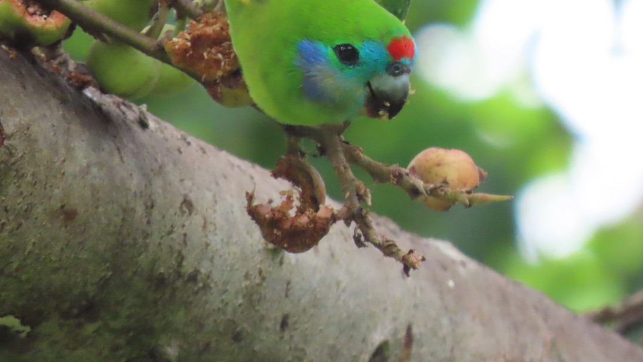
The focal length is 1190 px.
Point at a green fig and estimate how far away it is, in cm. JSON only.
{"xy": [26, 21], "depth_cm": 23.3}
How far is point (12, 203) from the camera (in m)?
0.21
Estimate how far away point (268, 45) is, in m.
0.28
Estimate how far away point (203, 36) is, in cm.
24.5
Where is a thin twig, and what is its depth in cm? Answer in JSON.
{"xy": [343, 170], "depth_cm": 23.8}
